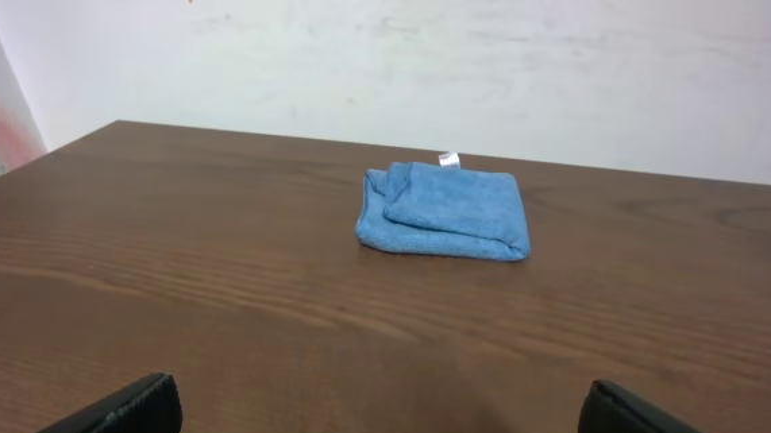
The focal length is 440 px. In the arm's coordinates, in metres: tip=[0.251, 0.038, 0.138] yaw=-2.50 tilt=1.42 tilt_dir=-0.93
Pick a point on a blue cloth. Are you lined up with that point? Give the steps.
Blue cloth: pixel (438, 211)
Spot straight below the gripper: below the picture
Gap right in the picture ≈ 0.059 m
Gap up in the picture ≈ 0.303 m
Picture right, in the arm's axes = (cos(yaw), sin(yaw)) = (cos(-2.50), sin(-2.50)) = (-0.801, -0.598)
Picture up, in the arm's axes = (-sin(yaw), cos(yaw)) = (0.598, -0.801)
Move = gap right × picture right + gap up × picture up = 0.059 × (-0.801, -0.598) + 0.303 × (0.598, -0.801) = (0.134, -0.278) m
New position = tip + move = (0.251, 0.038) + (0.134, -0.278) = (0.385, -0.240) m
Distance to move = √(0.134² + (-0.278)²) = 0.309 m
Lined up (within 0.02 m)? 0.309 ≥ 0.02, so no
